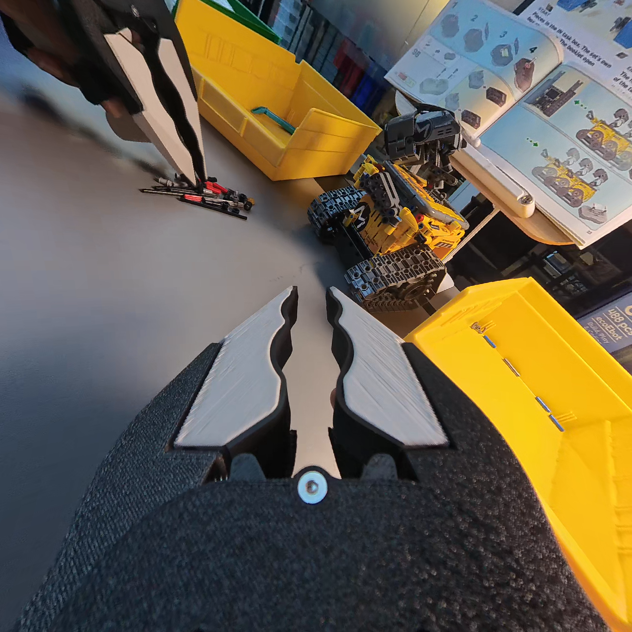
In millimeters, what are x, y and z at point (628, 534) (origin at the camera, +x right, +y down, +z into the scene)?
(230, 161, 195)

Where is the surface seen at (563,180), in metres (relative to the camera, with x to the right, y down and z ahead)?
(0.287, -0.157, 0.308)

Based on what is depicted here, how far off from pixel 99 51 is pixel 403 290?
1.069ft

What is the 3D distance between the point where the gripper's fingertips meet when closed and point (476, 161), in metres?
0.325

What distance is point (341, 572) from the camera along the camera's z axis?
0.041 m

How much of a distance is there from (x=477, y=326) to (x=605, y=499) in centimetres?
23.6

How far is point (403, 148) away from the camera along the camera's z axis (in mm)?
257

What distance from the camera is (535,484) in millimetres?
267

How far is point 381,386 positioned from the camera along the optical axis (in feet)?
0.256

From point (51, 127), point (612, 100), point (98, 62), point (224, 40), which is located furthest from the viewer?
point (224, 40)

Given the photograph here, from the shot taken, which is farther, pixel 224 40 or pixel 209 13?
pixel 224 40

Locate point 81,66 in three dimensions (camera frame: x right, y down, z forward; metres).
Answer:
(-0.167, -0.178, 0.189)

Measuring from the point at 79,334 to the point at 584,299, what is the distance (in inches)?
91.60

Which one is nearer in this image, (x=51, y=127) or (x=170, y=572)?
(x=170, y=572)

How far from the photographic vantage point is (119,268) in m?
0.178

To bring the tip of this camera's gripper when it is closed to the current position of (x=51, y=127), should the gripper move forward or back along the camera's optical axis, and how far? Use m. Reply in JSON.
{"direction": "forward", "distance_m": 0.067}

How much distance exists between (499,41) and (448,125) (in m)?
0.227

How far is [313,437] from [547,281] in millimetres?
3337

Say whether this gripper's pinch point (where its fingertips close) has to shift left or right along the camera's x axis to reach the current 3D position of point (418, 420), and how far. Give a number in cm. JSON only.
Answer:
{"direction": "right", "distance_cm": 2.7}

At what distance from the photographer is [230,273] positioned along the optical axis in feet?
0.747

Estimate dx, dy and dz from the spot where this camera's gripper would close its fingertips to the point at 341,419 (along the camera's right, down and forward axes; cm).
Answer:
(0.7, 4.3, -7.9)

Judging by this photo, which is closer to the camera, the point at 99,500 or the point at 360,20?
the point at 99,500

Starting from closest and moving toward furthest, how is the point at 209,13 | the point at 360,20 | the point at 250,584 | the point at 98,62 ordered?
the point at 250,584 < the point at 98,62 < the point at 209,13 < the point at 360,20

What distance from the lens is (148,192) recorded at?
0.232m

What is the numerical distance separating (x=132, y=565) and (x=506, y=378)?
453 millimetres

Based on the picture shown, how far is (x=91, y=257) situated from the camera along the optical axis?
0.172 metres

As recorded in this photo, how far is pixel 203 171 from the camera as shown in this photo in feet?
0.850
